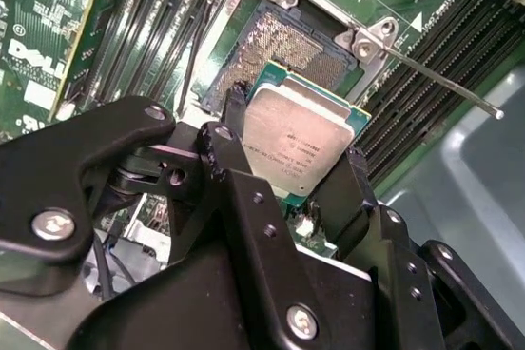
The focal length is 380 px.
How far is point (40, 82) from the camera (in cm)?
18.0
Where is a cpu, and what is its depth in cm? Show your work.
Pixel: (295, 145)
Edge pixels: (246, 108), (337, 159)
Size in pixels = sqrt((337 - 246)^2 + (159 - 108)^2) = 104 px
Physical size ≈ 4.2 cm
Depth = focal length * physical size / size in pixels = 380 * 4.2 / 104 = 15.3 cm
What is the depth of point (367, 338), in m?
0.076
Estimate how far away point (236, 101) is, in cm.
13.9
